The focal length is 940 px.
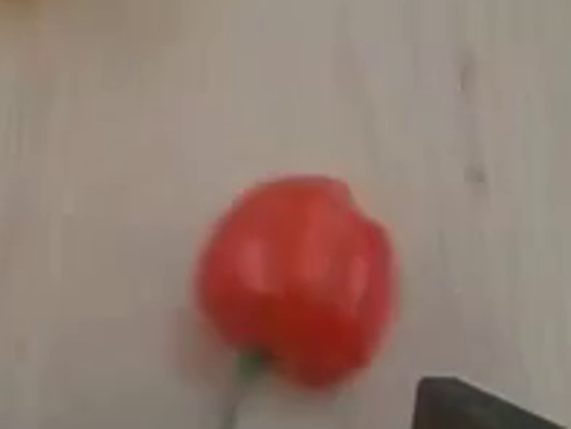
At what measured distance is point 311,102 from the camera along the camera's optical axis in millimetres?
143

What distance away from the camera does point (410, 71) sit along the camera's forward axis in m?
0.149

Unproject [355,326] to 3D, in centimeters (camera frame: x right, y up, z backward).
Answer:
(0.8, -1.4, -12.0)

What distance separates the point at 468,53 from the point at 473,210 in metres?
0.026

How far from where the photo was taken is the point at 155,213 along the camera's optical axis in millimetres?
132

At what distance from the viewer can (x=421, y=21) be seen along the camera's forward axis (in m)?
0.152

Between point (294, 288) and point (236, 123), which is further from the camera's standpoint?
point (236, 123)

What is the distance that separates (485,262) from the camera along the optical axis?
0.138 metres

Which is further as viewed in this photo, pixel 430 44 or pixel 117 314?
pixel 430 44

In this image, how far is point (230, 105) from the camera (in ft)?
0.462

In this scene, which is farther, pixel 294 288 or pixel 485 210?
pixel 485 210

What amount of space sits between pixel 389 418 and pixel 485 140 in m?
0.044

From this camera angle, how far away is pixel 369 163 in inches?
5.56

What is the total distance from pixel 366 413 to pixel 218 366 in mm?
20

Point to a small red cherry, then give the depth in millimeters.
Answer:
(294,279), 118 millimeters

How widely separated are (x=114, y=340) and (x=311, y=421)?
2.8cm

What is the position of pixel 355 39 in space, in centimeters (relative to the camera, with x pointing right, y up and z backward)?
(1.0, 2.6, -14.9)

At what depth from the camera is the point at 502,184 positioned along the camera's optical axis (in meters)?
0.144
